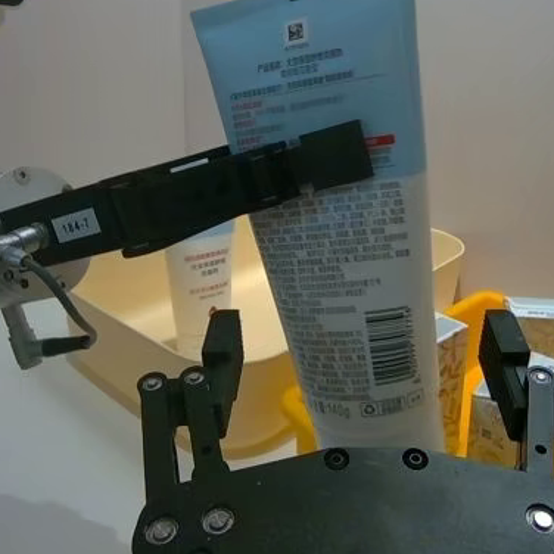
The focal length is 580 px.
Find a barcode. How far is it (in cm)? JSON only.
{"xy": [389, 327], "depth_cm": 18.7}
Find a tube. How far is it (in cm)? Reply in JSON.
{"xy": [311, 55], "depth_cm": 17.2}
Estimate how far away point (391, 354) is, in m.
0.191
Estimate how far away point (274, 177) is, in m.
0.172
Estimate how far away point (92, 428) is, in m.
0.416
